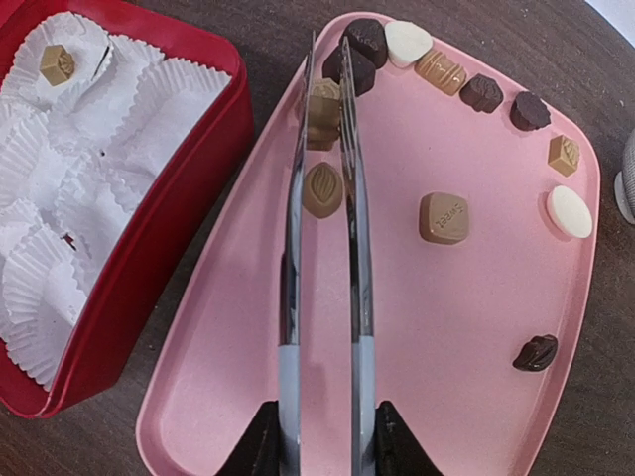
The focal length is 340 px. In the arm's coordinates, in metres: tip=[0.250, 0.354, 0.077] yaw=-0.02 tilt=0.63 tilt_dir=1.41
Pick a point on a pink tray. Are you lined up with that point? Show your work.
Pink tray: at (459, 307)
Going straight down, the gripper lands at: (314, 375)
Offset right in the image ≈ 0.079 m
Offset up in the image ≈ 0.030 m
Image right, in the arm's axes = (cos(yaw), sin(yaw)) = (cos(-0.02), sin(-0.02)) = (1.000, -0.020)
Image up, in the arm's axes = (-sin(yaw), cos(yaw)) = (0.020, 1.000)
Move = offset right * image right + offset up * image up = 0.079 * (1.000, -0.020) + 0.030 * (0.020, 1.000) = (0.080, 0.028) m
Goal = tip + move = (0.250, 0.354) + (0.080, 0.028) = (0.330, 0.382) m
Distance to move = sqrt(0.080^2 + 0.028^2) = 0.085 m
Lined up (within 0.02 m)? 0.085 >= 0.02, so no
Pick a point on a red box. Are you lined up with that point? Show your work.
Red box: at (169, 217)
Going straight down, the gripper lands at: (314, 375)
Offset right in the image ≈ -0.059 m
Offset up in the image ≈ 0.069 m
Image right, in the arm's axes = (cos(yaw), sin(yaw)) = (cos(-0.02), sin(-0.02)) = (1.000, -0.020)
Image up, in the arm's axes = (-sin(yaw), cos(yaw)) = (0.020, 1.000)
Move = offset right * image right + offset up * image up = -0.059 * (1.000, -0.020) + 0.069 * (0.020, 1.000) = (-0.058, 0.070) m
Goal = tip + move = (0.250, 0.354) + (-0.058, 0.070) = (0.192, 0.424) m
Distance to move = sqrt((-0.058)^2 + 0.070^2) = 0.091 m
Lined up (within 0.02 m)? 0.091 >= 0.02, so no
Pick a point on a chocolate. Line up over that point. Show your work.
Chocolate: at (481, 93)
Going straight down, the gripper lands at: (314, 375)
Offset right in the image ≈ 0.106 m
Offset up in the image ≈ 0.157 m
Image right, in the arm's axes = (cos(yaw), sin(yaw)) = (cos(-0.02), sin(-0.02)) = (1.000, -0.020)
Image up, in the arm's axes = (-sin(yaw), cos(yaw)) = (0.020, 1.000)
Move = offset right * image right + offset up * image up = 0.106 * (1.000, -0.020) + 0.157 * (0.020, 1.000) = (0.109, 0.155) m
Goal = tip + move = (0.250, 0.354) + (0.109, 0.155) = (0.359, 0.509) m
Distance to move = sqrt(0.109^2 + 0.155^2) = 0.189 m
Lined up to begin with (within 0.02 m)? 0.189 >= 0.02, so no
